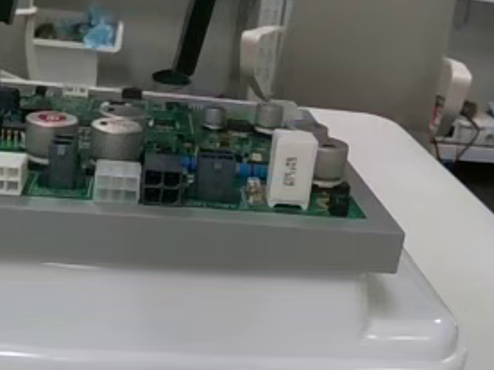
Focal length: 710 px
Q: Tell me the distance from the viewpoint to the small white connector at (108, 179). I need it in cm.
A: It's about 23.0 centimeters away.
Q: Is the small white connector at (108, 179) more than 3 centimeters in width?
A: No
